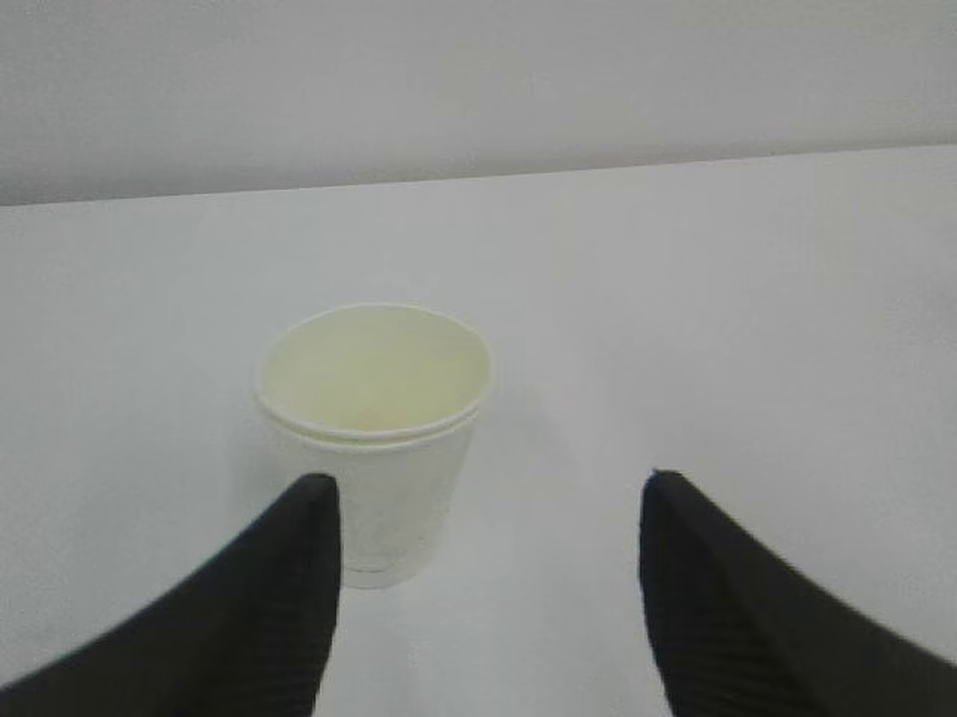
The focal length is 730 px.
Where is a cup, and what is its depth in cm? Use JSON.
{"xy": [370, 389], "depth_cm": 27.5}
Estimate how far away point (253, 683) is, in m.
0.08
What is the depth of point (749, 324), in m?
0.42
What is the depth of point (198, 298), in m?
0.40
